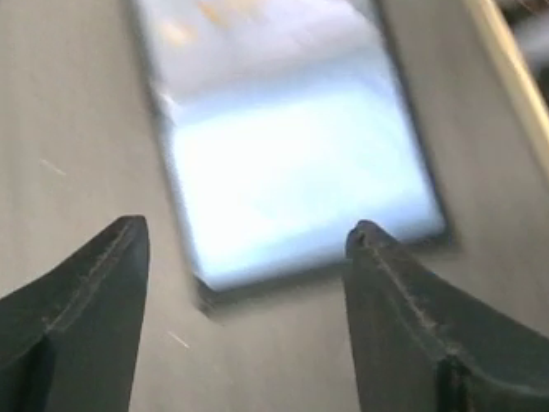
> How far away from the viewer does point column 48, row 257 sit? [meters]
It's about 0.312 m away.
> What's the length of the vector from point column 172, row 223 to point column 48, row 257? [meters]
Estimated: 0.059 m.
> Which is the more distant of point column 455, row 254 and point column 7, row 5?
Point column 7, row 5 is the farther one.
> How far off is point column 140, row 383 from whoever took this picture? [meters]
0.300 m or so.
> How much distance separates the camera from point column 262, row 226? [meters]
I'd say 0.285 m.
> point column 172, row 223 further than 0.4 m from cam
Yes or no?
No.
> What's the straight distance from point column 455, row 254 over to point column 262, row 226? [meters]
Best guess: 0.075 m.
> Tell me the distance from the camera to point column 304, row 282. [meters]
It's about 0.287 m away.
